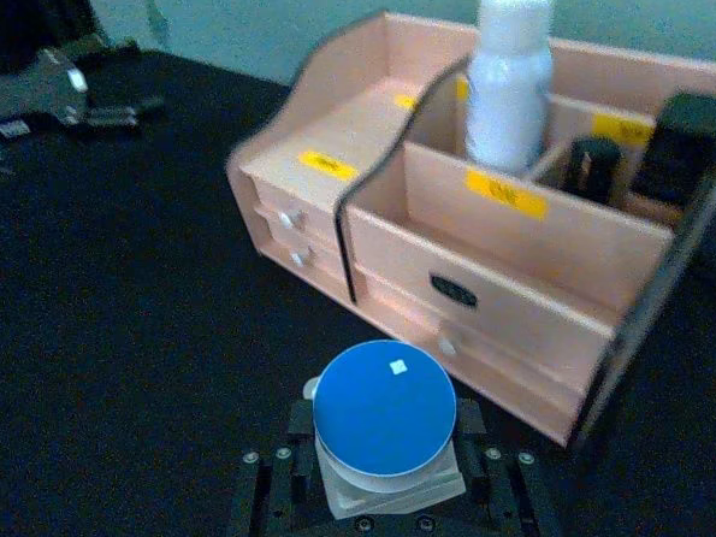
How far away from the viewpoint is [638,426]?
0.847 feet

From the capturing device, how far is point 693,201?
208mm

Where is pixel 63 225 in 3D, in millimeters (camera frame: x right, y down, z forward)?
(-293, -42, 470)

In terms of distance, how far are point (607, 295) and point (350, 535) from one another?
0.217 m

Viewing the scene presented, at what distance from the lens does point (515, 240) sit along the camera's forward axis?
0.926 ft

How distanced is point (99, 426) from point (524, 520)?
0.280 m

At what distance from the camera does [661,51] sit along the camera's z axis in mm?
348

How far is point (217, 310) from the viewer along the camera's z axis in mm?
364

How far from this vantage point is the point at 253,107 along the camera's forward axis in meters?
0.608

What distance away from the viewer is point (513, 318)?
0.237m

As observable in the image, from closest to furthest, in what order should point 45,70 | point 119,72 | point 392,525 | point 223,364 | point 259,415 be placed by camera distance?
point 392,525 < point 259,415 < point 223,364 < point 45,70 < point 119,72

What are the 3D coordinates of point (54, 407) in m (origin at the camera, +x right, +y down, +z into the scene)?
(-0.204, 0.094, 0.318)

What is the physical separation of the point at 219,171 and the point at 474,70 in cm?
33.0

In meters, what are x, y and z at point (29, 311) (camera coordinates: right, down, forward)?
(-0.269, 0.035, 0.388)

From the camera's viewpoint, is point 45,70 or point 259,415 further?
point 45,70

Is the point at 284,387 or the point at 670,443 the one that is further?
the point at 284,387

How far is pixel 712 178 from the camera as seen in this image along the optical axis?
0.207m

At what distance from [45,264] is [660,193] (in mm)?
477

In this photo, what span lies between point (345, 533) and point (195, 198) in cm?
42.9

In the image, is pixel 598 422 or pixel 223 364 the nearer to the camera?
pixel 598 422

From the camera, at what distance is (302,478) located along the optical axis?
0.132m

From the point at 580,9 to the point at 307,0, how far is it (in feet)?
1.016

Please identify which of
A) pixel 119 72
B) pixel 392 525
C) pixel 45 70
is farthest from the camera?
pixel 119 72
